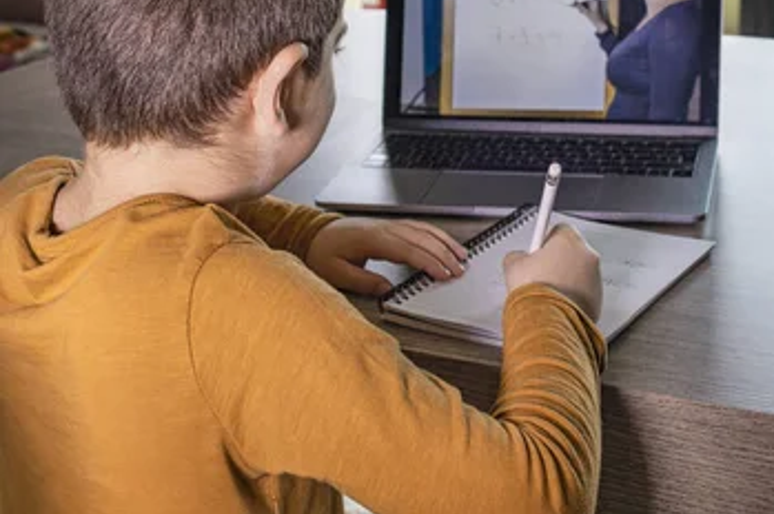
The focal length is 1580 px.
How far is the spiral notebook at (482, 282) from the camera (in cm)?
124.2
